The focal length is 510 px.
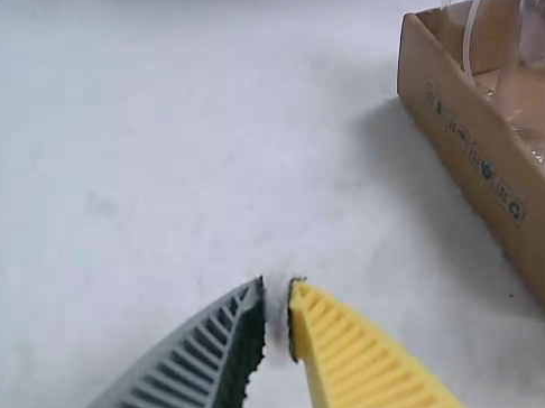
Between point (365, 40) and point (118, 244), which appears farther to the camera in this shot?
point (365, 40)

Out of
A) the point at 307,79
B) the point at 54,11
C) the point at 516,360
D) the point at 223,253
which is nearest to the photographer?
the point at 516,360

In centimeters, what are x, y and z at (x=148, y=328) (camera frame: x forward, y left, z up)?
(21.4, 5.1, -5.2)

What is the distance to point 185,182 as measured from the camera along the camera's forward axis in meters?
0.267

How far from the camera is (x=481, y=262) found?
0.214 metres

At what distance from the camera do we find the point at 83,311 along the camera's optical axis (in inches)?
8.81

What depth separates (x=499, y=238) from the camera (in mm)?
216

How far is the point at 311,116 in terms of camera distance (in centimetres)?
29.0

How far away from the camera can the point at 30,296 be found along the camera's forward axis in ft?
0.759

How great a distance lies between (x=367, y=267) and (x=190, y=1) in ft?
0.898

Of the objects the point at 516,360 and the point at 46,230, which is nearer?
the point at 516,360

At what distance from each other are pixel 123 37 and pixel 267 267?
0.754 feet

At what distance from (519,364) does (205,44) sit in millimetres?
275

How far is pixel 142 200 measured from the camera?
26.2 cm

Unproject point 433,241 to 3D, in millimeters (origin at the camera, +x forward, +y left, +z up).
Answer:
(225, -72, -17)

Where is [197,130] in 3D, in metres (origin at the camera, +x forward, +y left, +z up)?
(0.293, 0.043, 0.042)

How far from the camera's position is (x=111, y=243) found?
246 millimetres

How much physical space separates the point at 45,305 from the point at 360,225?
144 millimetres

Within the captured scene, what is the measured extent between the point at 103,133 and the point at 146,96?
0.038 metres

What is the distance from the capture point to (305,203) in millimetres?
248

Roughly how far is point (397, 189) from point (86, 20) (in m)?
0.281

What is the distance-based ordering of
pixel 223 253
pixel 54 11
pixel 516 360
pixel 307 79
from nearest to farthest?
pixel 516 360 → pixel 223 253 → pixel 307 79 → pixel 54 11

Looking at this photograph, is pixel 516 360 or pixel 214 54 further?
pixel 214 54
